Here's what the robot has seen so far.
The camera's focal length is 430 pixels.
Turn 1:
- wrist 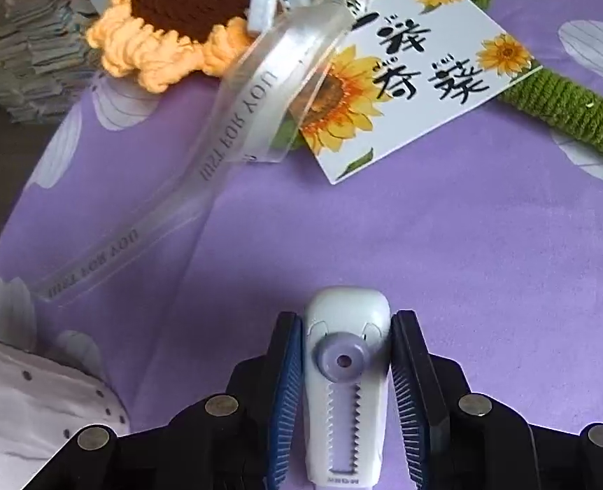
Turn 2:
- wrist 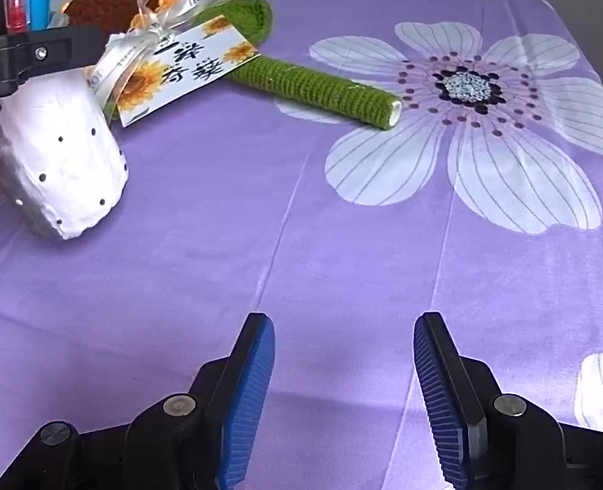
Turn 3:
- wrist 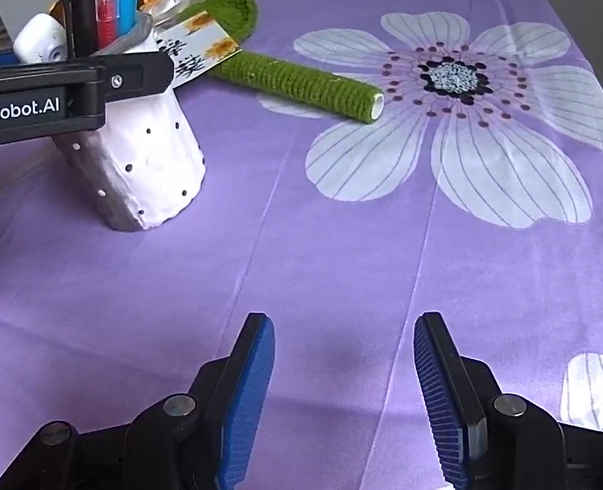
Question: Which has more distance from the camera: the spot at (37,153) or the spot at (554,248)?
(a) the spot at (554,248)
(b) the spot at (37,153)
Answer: b

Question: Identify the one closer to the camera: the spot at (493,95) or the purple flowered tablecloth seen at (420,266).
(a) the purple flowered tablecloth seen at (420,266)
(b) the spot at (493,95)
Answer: a

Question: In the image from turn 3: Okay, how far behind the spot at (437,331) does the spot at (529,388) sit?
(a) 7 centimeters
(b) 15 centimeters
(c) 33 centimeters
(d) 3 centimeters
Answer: d

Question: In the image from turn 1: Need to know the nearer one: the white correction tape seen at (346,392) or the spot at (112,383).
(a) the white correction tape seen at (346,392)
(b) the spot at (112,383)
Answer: a

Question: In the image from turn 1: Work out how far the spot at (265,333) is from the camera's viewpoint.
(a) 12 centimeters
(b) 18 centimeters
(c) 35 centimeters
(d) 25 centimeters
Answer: b

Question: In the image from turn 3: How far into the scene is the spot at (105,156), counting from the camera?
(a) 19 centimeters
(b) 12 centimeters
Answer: a

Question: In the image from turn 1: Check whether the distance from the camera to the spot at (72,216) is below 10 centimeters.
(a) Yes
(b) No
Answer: b

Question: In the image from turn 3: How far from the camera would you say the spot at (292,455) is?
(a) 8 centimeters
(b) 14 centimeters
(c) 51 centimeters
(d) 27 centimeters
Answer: b

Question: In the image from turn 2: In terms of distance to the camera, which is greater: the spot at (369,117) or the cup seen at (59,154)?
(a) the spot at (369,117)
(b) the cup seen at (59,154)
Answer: a

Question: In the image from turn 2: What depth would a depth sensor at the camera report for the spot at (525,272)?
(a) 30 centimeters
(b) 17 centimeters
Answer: b

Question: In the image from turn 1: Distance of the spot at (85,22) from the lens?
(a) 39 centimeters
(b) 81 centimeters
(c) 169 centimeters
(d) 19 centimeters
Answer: b

